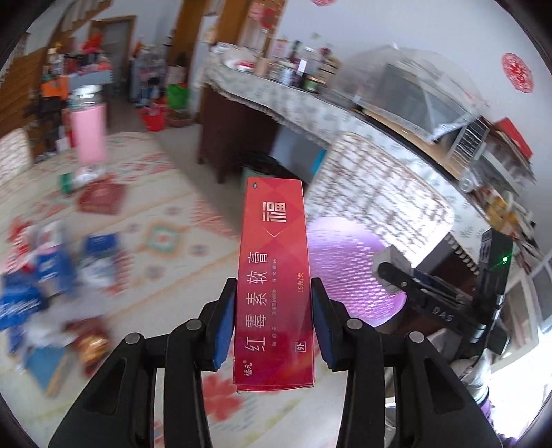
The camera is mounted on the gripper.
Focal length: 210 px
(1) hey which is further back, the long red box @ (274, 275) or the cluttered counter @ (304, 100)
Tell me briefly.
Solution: The more distant is the cluttered counter.
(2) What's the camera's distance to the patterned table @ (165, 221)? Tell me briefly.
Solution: Looks like 29.7 cm.
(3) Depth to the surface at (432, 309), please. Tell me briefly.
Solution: It's roughly 13.7 cm from the lens.
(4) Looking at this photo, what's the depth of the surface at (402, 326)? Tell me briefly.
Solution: Roughly 104.6 cm.
